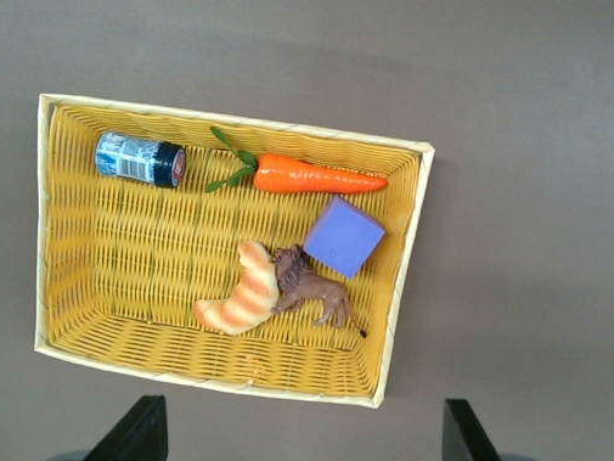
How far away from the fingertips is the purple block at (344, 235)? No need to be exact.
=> ~13 inches
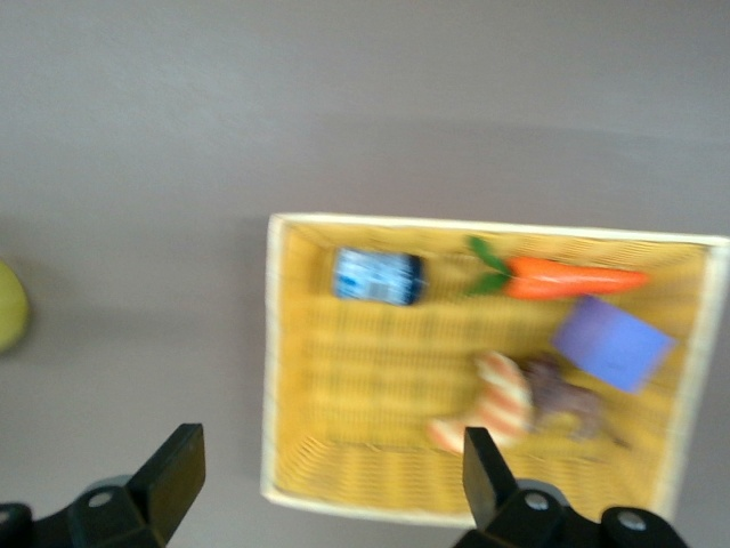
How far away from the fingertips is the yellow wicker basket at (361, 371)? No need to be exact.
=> ~12 inches
